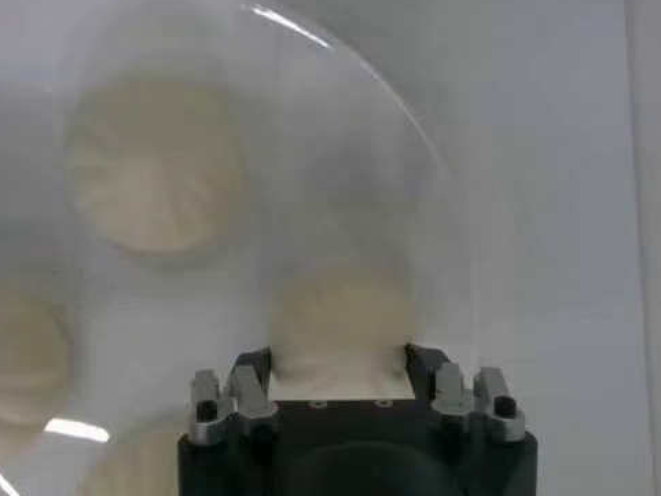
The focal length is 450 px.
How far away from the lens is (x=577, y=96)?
0.295 metres

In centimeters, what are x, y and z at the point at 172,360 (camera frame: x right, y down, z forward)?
(-7.7, 5.5, 21.8)

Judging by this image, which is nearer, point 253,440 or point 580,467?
point 253,440

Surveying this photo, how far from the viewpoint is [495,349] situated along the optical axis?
273mm

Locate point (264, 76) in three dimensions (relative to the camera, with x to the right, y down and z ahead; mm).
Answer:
(-33, -85, 224)

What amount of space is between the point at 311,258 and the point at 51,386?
0.439 ft

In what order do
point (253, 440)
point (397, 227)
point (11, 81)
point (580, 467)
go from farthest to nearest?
point (580, 467), point (397, 227), point (11, 81), point (253, 440)

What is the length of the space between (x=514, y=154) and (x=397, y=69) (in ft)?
0.293

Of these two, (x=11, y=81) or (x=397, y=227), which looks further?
(x=397, y=227)

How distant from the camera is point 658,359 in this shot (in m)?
0.311

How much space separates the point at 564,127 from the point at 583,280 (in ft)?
0.326

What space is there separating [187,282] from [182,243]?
0.019 metres

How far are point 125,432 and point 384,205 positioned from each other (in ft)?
0.561

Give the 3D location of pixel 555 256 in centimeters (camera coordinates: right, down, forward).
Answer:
(14.2, 0.5, 28.8)

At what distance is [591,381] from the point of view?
0.296 meters

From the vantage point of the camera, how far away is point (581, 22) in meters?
0.296

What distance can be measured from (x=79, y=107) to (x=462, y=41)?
21.2 centimetres

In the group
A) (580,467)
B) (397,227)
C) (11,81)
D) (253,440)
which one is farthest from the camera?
(580,467)

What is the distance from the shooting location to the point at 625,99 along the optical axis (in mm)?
306

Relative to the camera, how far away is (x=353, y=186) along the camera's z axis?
24.1 cm

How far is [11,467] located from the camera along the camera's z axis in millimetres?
197

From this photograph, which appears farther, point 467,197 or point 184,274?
point 467,197

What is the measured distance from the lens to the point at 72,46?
0.197 metres
